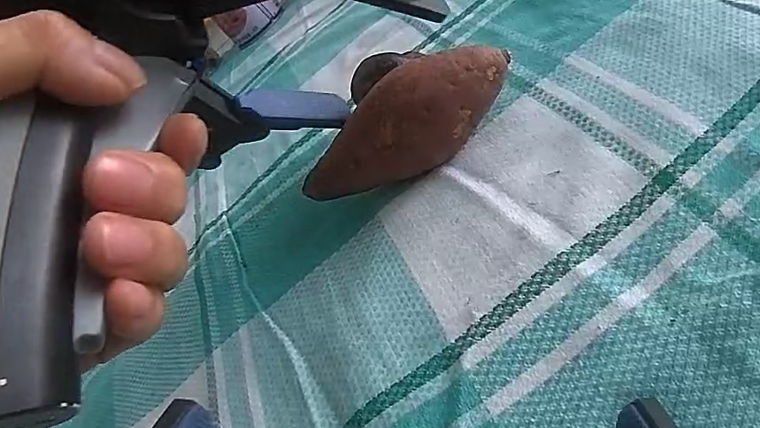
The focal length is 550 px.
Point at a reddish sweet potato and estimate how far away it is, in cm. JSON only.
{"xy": [425, 107], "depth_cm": 19.0}
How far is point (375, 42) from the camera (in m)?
0.320
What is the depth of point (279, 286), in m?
0.226
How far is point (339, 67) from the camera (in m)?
0.329
